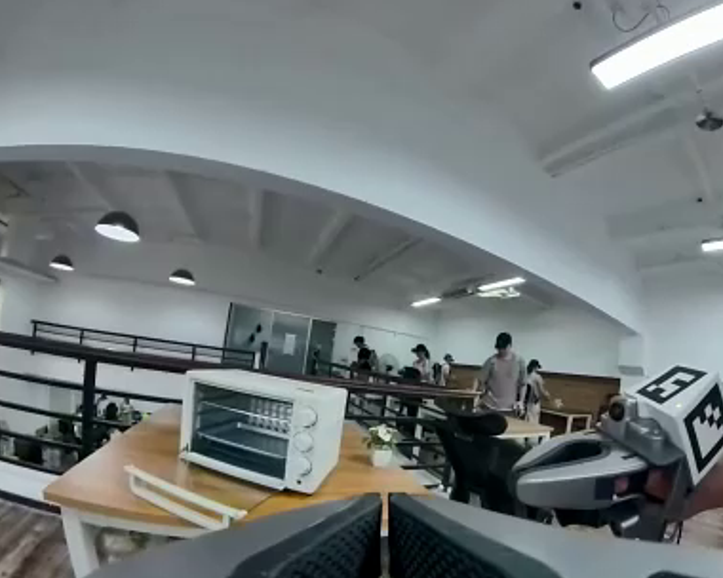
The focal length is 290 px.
<question>The surface at (634, 346) closer than the oven? Yes or no?</question>
<answer>no</answer>
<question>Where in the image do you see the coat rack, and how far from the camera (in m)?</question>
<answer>not in frame</answer>
<question>Range to the surface at (276, 282) (m)?</question>
<answer>5.67</answer>
